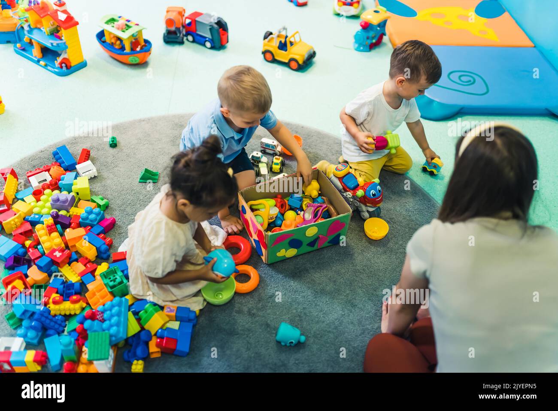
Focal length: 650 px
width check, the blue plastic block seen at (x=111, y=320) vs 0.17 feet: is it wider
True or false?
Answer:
true
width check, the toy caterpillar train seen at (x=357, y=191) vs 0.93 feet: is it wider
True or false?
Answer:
false
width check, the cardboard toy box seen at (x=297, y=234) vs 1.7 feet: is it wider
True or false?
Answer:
false
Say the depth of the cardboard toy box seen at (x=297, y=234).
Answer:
7.3 feet
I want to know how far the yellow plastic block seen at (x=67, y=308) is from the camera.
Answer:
6.8 feet
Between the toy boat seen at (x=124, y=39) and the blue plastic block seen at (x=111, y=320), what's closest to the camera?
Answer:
the blue plastic block
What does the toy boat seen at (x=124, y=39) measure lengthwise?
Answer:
1.0 feet
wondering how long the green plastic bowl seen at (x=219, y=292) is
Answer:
0.4 feet
